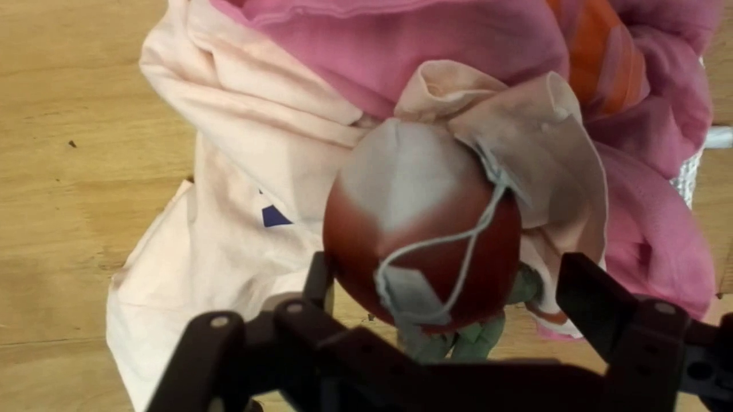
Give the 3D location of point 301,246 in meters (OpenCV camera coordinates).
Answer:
(-0.039, 0.022, 0.245)

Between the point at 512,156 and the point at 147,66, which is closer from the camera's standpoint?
the point at 512,156

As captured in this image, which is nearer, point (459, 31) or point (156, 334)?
point (459, 31)

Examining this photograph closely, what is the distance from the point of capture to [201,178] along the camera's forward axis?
0.225 m

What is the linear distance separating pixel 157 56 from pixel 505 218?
161 millimetres

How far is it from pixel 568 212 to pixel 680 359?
73 millimetres

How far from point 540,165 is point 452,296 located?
5.6 cm

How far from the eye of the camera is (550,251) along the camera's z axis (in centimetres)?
16.3

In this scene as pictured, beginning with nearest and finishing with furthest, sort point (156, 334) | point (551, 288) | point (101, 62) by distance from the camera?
point (551, 288), point (101, 62), point (156, 334)

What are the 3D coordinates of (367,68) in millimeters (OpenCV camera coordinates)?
(0, -56, 166)

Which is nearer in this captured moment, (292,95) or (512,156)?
(512,156)

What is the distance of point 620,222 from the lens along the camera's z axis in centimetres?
18.5

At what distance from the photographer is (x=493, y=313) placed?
0.146 metres

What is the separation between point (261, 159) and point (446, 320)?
102 mm

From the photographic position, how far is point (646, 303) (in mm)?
119

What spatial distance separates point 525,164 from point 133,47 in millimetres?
209

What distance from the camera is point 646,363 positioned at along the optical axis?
0.087 m

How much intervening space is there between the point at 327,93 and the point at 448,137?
6.1cm

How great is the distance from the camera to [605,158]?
17.7 cm

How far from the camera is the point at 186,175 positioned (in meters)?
0.255

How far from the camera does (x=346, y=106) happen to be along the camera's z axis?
0.585 feet

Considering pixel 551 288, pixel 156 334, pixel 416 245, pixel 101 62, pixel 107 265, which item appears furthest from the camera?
pixel 107 265

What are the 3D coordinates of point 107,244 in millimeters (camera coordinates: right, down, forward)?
(-174, 24, 281)
